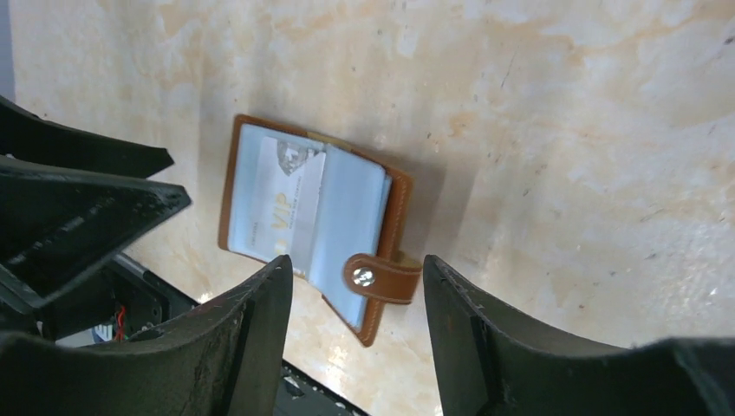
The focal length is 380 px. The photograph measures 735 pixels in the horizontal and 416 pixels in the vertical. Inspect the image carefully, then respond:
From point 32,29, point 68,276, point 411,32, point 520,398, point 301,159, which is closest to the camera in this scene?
point 520,398

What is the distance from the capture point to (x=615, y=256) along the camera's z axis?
6.92 inches

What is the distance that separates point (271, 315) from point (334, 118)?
0.525 ft

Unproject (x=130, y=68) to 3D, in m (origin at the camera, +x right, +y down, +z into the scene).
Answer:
(-0.223, -0.134, 0.348)

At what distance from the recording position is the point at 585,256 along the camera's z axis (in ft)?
0.597

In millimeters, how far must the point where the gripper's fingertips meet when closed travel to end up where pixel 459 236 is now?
85

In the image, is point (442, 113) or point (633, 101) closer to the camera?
point (633, 101)

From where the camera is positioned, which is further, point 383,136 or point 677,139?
point 383,136

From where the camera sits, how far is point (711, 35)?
0.148 meters

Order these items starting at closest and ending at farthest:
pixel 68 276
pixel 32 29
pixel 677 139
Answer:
pixel 677 139
pixel 68 276
pixel 32 29

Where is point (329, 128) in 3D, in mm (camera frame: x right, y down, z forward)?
(-25, -54, 246)

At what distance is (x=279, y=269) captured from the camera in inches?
4.85

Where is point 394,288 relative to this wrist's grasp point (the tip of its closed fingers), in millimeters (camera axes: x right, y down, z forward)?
(17, 18, 35)

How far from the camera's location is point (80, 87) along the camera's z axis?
0.399 meters

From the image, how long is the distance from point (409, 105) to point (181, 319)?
0.171m

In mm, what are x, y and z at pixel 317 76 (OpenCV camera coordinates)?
(-33, -88, 245)

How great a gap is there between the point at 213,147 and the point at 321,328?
169mm

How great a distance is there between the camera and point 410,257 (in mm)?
231

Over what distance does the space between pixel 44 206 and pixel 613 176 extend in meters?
0.260

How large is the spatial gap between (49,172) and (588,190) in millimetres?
246

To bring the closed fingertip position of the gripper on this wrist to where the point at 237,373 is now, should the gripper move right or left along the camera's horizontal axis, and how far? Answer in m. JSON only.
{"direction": "left", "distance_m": 0.025}

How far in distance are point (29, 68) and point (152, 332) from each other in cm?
56.1

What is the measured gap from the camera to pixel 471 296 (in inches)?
3.90

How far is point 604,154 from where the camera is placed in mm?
172

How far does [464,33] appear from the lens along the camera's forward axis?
0.195 m

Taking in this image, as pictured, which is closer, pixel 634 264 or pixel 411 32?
pixel 634 264

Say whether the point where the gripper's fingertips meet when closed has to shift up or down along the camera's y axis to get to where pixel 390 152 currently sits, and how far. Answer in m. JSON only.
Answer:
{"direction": "up", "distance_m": 0.055}
